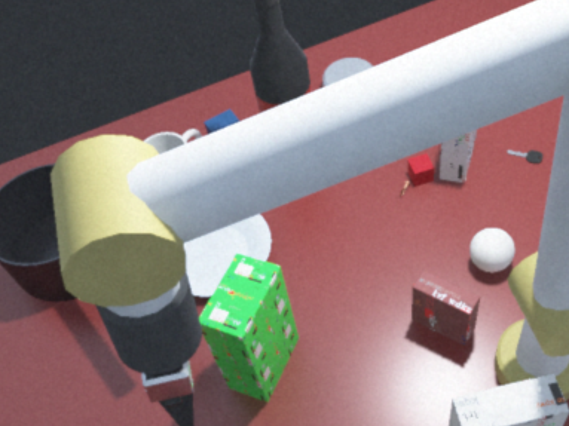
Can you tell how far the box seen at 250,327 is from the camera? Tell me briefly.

Estimated at 29.8 in.

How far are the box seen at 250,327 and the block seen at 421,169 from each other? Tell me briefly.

About 15.7 in apart.

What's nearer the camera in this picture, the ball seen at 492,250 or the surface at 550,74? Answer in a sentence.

The nearer one is the surface at 550,74.

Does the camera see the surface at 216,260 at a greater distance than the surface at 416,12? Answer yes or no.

no

